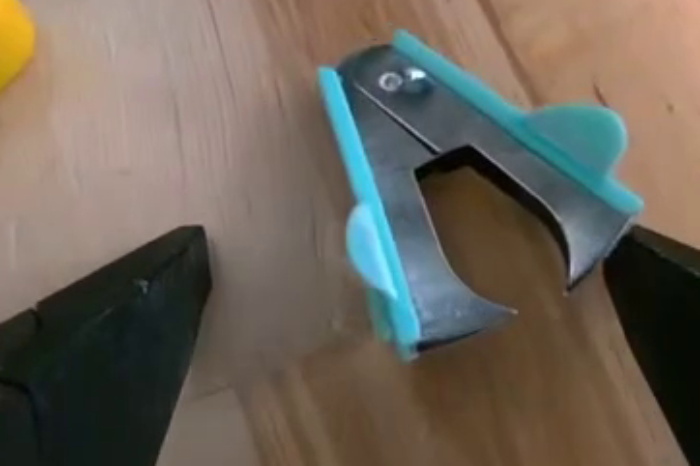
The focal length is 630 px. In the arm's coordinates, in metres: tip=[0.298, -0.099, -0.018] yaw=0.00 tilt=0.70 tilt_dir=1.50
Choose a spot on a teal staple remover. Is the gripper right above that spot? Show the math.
Teal staple remover: at (401, 165)
Where the gripper would land: (417, 248)
Gap right in the picture ≈ -0.005 m
Gap up in the picture ≈ 0.010 m
Picture right, in the arm's axes = (cos(yaw), sin(yaw)) = (cos(0.00), sin(0.00)) = (1.000, 0.000)
Picture up, in the arm's axes = (-sin(yaw), cos(yaw)) = (0.000, 1.000)
Move = gap right * picture right + gap up * picture up = -0.005 * (1.000, 0.000) + 0.010 * (0.000, 1.000) = (-0.005, 0.010) m
Goal = tip + move = (0.298, -0.099) + (-0.005, 0.010) = (0.293, -0.089) m
Distance to move = sqrt((-0.005)^2 + 0.010^2) = 0.011 m
Lined up (within 0.02 m)? 0.011 < 0.02, so yes
